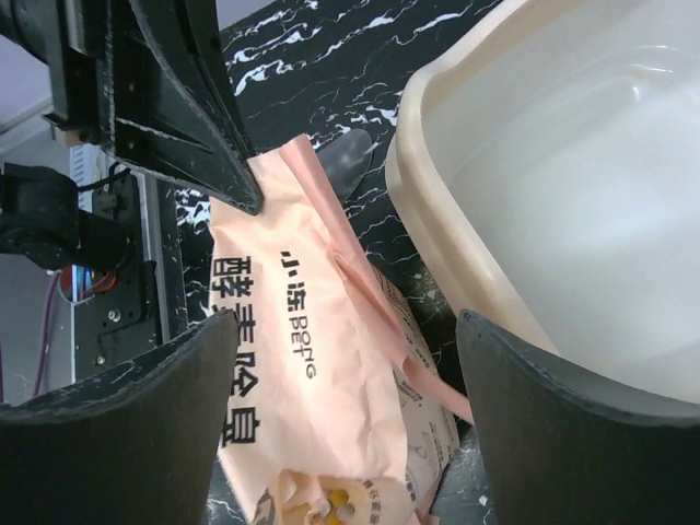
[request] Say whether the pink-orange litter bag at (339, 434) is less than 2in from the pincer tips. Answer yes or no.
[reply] No.
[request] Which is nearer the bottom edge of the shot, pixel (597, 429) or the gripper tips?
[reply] Pixel (597, 429).
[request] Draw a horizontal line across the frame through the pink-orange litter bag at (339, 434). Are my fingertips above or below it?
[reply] Above.
